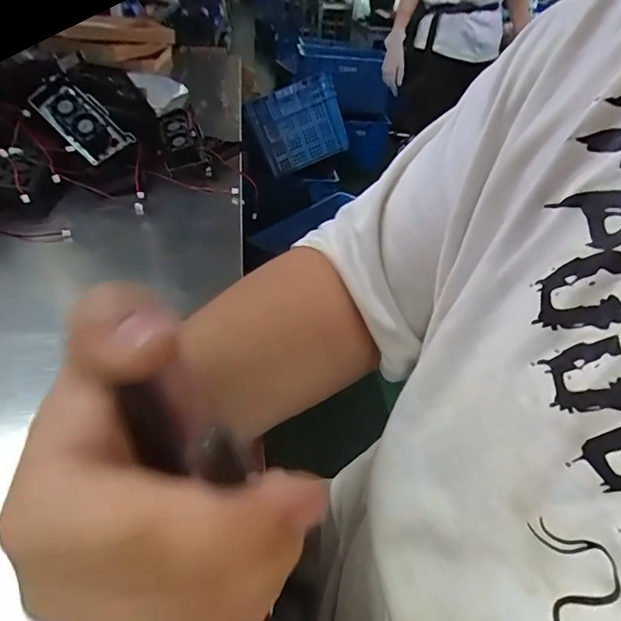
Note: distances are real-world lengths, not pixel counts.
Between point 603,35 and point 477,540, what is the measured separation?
0.236m

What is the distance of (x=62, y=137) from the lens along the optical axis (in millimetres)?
655

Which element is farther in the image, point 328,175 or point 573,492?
point 328,175

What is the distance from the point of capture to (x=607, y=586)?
179 mm

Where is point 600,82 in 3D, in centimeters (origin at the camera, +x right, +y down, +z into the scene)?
(12.1, -9.5, 19.2)

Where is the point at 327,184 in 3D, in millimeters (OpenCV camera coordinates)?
(75, -543, 1994)

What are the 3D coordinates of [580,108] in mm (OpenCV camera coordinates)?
(115, -86, 196)

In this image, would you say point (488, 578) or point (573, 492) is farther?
point (488, 578)

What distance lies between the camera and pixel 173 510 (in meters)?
0.104

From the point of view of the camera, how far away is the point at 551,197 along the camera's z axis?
0.204 meters

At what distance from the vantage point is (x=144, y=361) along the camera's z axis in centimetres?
11.5

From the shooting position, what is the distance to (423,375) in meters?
0.267

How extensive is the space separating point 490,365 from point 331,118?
1.865m

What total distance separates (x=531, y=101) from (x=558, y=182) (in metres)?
0.043

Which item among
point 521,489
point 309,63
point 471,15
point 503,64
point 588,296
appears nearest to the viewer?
point 588,296

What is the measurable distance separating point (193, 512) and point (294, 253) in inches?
10.10

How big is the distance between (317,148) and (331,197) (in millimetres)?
217

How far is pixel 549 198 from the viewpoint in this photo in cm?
20.5

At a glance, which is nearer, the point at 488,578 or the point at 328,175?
the point at 488,578

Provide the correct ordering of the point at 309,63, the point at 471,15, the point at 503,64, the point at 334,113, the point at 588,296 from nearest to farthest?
the point at 588,296
the point at 503,64
the point at 471,15
the point at 334,113
the point at 309,63

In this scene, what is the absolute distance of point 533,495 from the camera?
0.204m

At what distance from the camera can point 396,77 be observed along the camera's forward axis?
1547 millimetres

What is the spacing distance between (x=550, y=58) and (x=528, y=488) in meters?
0.195
